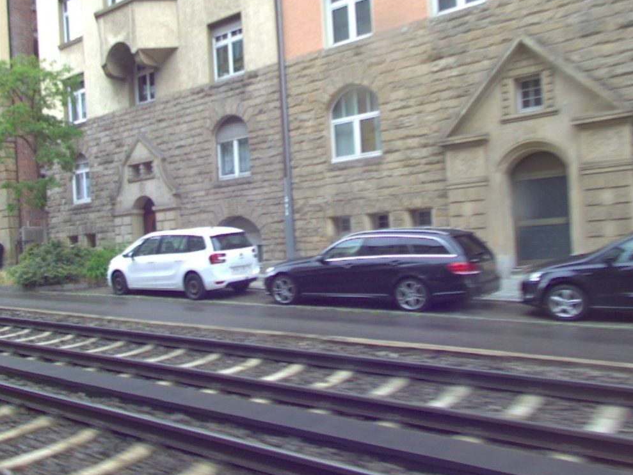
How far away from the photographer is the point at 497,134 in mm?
15699

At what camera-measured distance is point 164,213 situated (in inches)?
862

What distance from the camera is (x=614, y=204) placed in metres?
14.3

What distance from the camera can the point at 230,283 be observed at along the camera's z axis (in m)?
14.8

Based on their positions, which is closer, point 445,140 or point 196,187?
point 445,140

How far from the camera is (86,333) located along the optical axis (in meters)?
10.0

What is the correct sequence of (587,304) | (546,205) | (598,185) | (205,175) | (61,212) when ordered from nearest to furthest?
1. (587,304)
2. (598,185)
3. (546,205)
4. (205,175)
5. (61,212)

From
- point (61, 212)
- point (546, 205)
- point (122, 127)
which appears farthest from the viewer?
point (61, 212)

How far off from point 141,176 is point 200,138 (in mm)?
2995

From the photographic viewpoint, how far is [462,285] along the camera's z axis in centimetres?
1145

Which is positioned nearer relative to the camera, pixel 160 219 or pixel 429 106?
pixel 429 106

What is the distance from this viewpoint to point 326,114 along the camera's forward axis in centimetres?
1852

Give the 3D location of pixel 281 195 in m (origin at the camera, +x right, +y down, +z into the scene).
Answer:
(-1.07, -1.23, 19.37)

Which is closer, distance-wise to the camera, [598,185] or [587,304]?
[587,304]

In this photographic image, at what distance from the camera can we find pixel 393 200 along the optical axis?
56.7ft

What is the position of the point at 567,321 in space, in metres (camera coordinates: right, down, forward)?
(3.87, 1.28, 10.56)

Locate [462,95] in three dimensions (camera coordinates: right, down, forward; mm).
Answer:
(3506, -3372, 16212)

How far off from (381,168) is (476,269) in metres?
6.45

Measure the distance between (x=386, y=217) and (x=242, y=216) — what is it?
17.1ft

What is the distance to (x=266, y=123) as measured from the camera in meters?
19.6

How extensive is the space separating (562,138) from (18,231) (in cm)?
2367

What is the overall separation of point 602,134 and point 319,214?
7.41 metres

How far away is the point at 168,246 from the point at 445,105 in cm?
769
